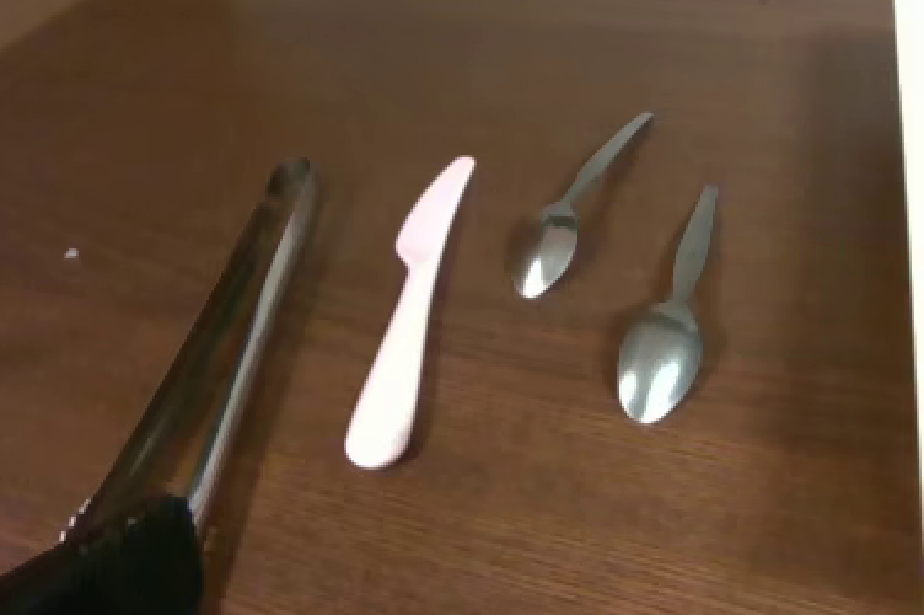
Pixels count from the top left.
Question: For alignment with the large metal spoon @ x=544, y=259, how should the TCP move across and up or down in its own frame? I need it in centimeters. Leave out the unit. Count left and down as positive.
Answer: [+2, +7]

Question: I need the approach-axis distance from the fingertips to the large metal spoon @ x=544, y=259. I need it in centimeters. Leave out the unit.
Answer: 22

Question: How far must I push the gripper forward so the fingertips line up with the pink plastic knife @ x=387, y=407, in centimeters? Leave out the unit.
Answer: 15

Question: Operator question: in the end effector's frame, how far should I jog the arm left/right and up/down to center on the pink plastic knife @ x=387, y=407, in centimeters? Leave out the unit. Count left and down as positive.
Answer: [+7, +10]

